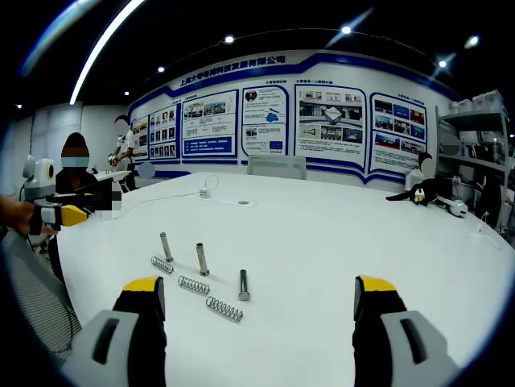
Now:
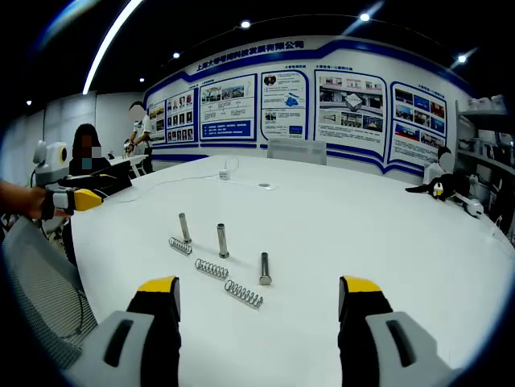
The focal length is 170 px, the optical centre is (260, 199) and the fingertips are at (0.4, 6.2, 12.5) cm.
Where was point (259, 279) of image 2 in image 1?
[238, 295]
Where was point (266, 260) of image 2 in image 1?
[245, 277]
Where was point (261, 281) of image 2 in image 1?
[241, 297]
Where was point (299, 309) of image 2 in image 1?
[279, 322]
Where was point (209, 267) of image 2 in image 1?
[192, 283]
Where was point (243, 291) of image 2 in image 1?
[224, 306]
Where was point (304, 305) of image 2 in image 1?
[284, 318]
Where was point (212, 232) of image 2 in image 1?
[192, 251]
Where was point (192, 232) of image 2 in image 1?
[173, 251]
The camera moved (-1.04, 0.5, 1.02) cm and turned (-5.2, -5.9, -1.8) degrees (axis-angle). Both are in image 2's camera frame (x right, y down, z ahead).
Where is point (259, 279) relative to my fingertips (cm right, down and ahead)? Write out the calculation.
Same point in image 1: (238, 295)
Lens distortion: too large to triangulate
Estimated depth ≈ 20.8 cm
Right of the camera ≈ -0.1 cm
Down from the camera ≈ 10.6 cm
Offset = (right, down, depth) - fingertips = (-0.1, 10.6, 20.8) - (0.4, 6.2, 12.5) = (-0.5, 4.4, 8.3) cm
Would closing now pinch that exact spot? no
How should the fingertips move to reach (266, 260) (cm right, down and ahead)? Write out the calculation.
Same point in image 1: (245, 277)
Lens distortion: small
With the camera's turn undone = (245, 277) rotated by (5.2, 5.9, 1.8) degrees = (261, 259)
Shift in x = 261 - 266 = -5 px, too small to triangulate
Estimated depth ≈ 23.9 cm
Right of the camera ≈ 0.9 cm
Down from the camera ≈ 9.0 cm
Offset = (right, down, depth) - fingertips = (0.9, 9.0, 23.9) - (0.4, 6.2, 12.5) = (0.5, 2.8, 11.4) cm
Would closing now pinch that exact spot? no
